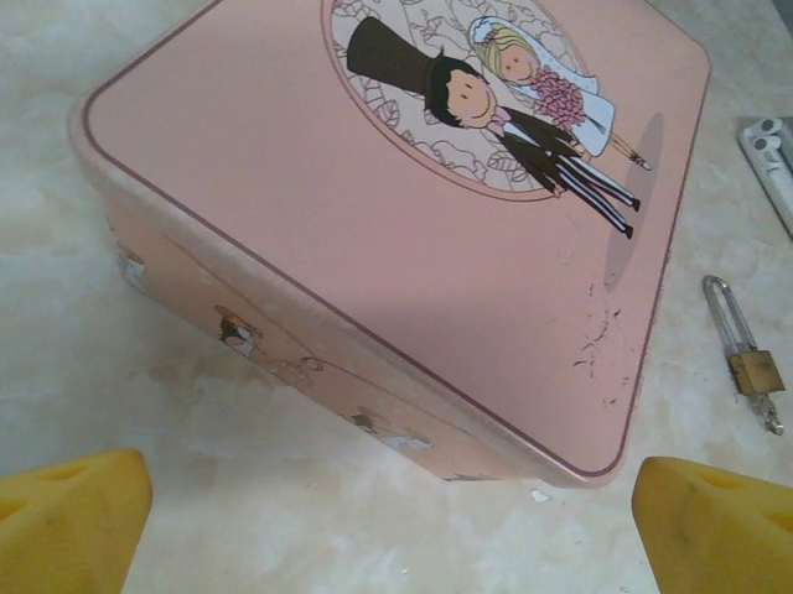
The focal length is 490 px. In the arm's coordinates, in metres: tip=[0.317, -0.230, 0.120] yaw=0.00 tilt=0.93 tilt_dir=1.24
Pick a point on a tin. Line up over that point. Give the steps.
Tin: pixel (372, 186)
Spot straight below the gripper: (276, 493)
Gap right in the picture ≈ 0.002 m
Gap up in the picture ≈ 0.082 m
Picture right, in the arm's axes = (cos(yaw), sin(yaw)) = (cos(0.00), sin(0.00)) = (1.000, 0.000)
Picture up, in the arm's axes = (-sin(yaw), cos(yaw)) = (0.000, 1.000)
Move = gap right × picture right + gap up × picture up = 0.002 × (1.000, 0.000) + 0.082 × (0.000, 1.000) = (0.002, 0.082) m
Goal = tip + move = (0.317, -0.230) + (0.002, 0.082) = (0.319, -0.148) m
Length of the move = √(0.002² + 0.082²) = 0.082 m
Lined up before moving (within 0.02 m)? 0.082 ≥ 0.02, so no
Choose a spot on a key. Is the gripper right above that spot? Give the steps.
Key: pixel (771, 415)
Spot straight below the gripper: (276, 493)
Gap right in the picture ≈ 0.303 m
Gap up in the picture ≈ 0.051 m
Picture right, in the arm's axes = (cos(yaw), sin(yaw)) = (cos(0.00), sin(0.00)) = (1.000, 0.000)
Picture up, in the arm's axes = (-sin(yaw), cos(yaw)) = (0.000, 1.000)
Move = gap right × picture right + gap up × picture up = 0.303 × (1.000, 0.000) + 0.051 × (0.000, 1.000) = (0.303, 0.051) m
Goal = tip + move = (0.317, -0.230) + (0.303, 0.051) = (0.620, -0.179) m
Length of the move = √(0.303² + 0.051²) = 0.307 m
Lined up (within 0.02 m)? 0.307 ≥ 0.02, so no
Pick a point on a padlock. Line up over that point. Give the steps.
Padlock: pixel (752, 363)
Spot straight below the gripper: (276, 493)
Gap right in the picture ≈ 0.277 m
Gap up in the picture ≈ 0.078 m
Picture right, in the arm's axes = (cos(yaw), sin(yaw)) = (cos(0.00), sin(0.00)) = (1.000, 0.000)
Picture up, in the arm's axes = (-sin(yaw), cos(yaw)) = (0.000, 1.000)
Move = gap right × picture right + gap up × picture up = 0.277 × (1.000, 0.000) + 0.078 × (0.000, 1.000) = (0.277, 0.078) m
Goal = tip + move = (0.317, -0.230) + (0.277, 0.078) = (0.594, -0.152) m
Length of the move = √(0.277² + 0.078²) = 0.288 m
Lined up before moving (within 0.02 m)? 0.288 ≥ 0.02, so no
